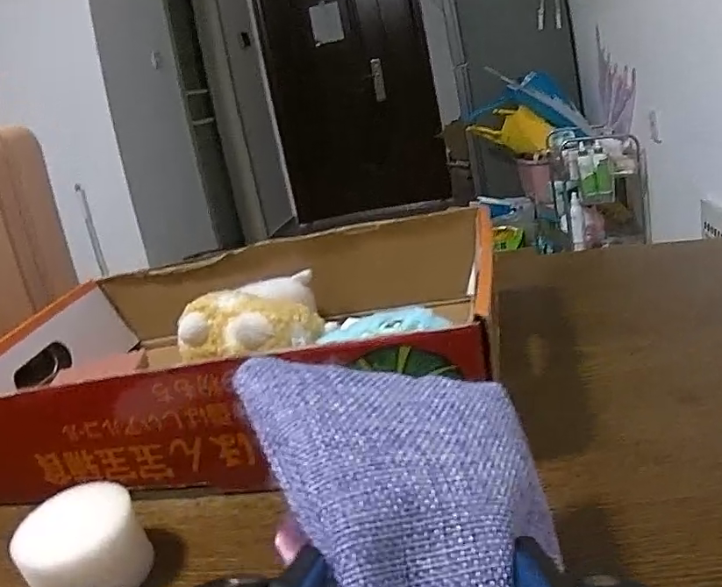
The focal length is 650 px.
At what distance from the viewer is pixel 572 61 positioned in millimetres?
2760

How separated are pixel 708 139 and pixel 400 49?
3.627m

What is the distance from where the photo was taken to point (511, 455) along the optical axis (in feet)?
0.483

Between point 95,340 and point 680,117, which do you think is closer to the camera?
point 95,340

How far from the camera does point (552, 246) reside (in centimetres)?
231.6

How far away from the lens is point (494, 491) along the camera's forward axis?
13.7 cm

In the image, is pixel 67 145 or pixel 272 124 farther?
pixel 272 124

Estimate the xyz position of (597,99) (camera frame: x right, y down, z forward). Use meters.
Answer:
(0.909, -0.794, 2.397)

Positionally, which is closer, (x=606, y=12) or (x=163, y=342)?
(x=163, y=342)

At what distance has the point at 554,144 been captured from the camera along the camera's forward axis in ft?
7.084

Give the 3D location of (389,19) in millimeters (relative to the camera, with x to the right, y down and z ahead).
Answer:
(171, -2009, 4485)

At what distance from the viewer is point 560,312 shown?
0.432 meters

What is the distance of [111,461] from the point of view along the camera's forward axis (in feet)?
0.995

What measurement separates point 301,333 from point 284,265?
13.2 cm

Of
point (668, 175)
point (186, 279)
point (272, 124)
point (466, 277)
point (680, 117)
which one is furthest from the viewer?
point (272, 124)

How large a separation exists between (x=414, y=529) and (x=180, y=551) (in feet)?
0.574

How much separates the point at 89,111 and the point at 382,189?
263.7cm

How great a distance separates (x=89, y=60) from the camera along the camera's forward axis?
102.32 inches

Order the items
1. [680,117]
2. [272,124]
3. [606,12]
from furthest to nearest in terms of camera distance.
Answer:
[272,124] > [606,12] > [680,117]

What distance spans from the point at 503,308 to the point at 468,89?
8.528ft

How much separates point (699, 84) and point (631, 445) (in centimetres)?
127.0

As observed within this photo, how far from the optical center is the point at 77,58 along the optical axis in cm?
259.7

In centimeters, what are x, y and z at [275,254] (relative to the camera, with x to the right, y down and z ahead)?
(-6.5, -3.1, 49.6)
